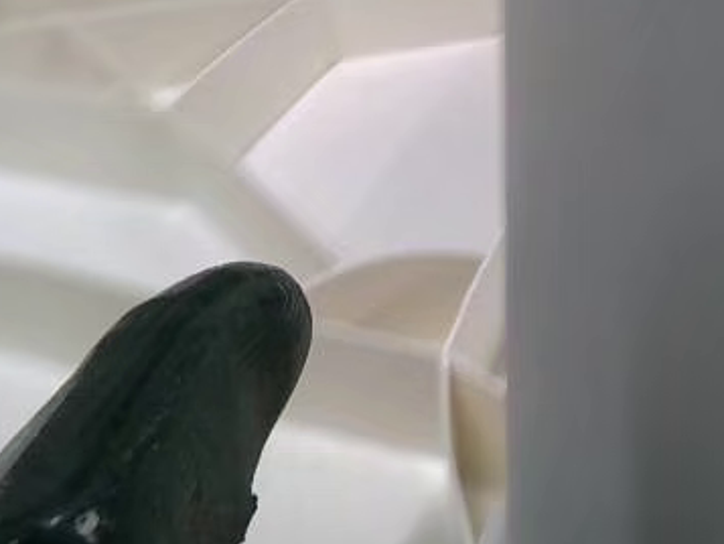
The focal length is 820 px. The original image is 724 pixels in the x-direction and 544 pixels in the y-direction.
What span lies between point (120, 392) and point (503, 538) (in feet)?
0.116

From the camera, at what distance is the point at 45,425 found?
6.9 centimetres

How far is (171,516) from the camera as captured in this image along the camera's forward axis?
68mm

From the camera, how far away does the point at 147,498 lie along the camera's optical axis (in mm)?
65

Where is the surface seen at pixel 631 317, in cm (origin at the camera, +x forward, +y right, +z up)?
(5.0, 1.7, -0.3)

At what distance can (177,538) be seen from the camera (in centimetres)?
6.9

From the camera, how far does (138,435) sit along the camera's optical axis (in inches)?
2.57

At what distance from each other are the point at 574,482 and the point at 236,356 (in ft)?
0.113

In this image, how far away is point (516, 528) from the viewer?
69 millimetres

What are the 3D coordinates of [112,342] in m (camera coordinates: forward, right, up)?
(0.079, -0.022, -0.006)

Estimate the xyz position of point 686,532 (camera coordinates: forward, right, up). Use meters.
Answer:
(0.057, 0.023, -0.018)

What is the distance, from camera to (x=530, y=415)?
60 millimetres

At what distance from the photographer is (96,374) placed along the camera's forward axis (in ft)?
0.240

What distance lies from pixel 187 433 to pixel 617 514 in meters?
0.034

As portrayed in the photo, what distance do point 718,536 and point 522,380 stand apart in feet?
0.057

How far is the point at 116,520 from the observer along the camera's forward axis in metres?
0.062
